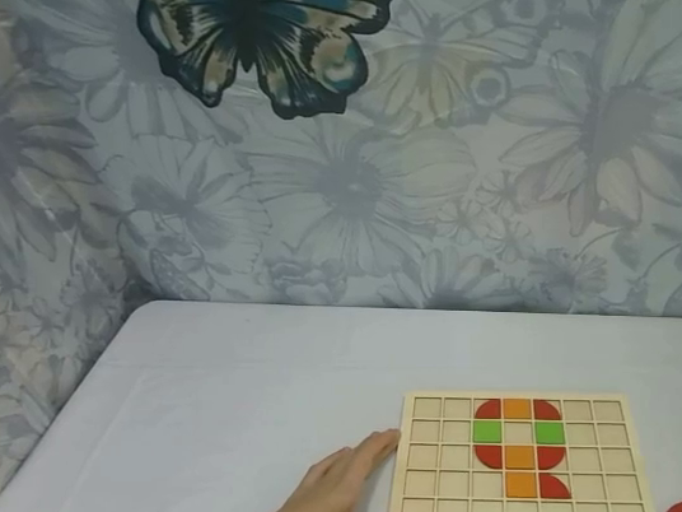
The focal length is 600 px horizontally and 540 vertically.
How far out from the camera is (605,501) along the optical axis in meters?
0.456

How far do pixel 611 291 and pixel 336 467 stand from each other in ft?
1.202

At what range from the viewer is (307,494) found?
49.0cm

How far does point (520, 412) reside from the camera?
1.796 feet

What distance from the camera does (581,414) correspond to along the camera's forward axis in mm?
533

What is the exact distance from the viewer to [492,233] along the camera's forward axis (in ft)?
2.124

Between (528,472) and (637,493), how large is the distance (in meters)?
0.094

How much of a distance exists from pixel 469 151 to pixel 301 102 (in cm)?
16.4

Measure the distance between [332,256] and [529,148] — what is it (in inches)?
9.84

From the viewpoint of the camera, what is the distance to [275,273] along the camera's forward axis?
28.48 inches

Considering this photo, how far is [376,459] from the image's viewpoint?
50.6 centimetres

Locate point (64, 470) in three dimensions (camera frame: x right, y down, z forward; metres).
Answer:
(-0.247, 0.218, 0.583)

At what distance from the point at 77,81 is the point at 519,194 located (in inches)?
16.75

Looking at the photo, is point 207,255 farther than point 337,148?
Yes

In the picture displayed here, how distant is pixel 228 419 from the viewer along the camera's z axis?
0.600 metres

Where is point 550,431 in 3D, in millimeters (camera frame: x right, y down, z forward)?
(195, 183, 522)

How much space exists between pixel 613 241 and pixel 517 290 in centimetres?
14.0

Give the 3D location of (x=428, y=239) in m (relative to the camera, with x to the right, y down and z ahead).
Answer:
(0.096, -0.020, 0.655)

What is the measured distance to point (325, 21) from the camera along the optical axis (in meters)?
0.508
